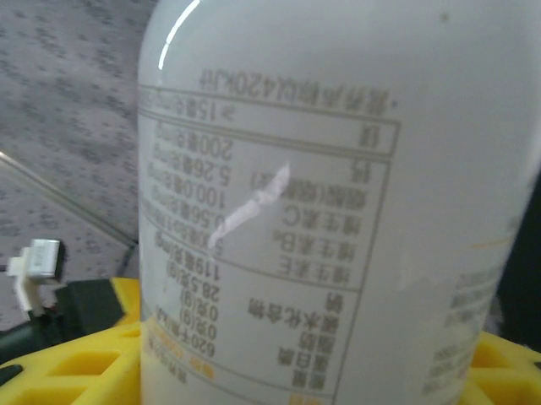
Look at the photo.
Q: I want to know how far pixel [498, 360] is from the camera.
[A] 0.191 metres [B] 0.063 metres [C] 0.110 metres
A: [B]
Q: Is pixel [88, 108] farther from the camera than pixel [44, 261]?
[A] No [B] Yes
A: [B]
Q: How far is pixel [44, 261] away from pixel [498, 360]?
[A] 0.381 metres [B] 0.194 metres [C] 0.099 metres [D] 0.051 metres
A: [A]
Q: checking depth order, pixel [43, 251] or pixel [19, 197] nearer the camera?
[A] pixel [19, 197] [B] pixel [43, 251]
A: [B]
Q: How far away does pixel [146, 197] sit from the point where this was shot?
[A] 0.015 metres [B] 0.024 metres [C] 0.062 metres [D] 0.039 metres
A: [C]
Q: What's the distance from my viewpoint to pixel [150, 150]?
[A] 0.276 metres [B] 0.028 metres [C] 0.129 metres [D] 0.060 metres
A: [D]
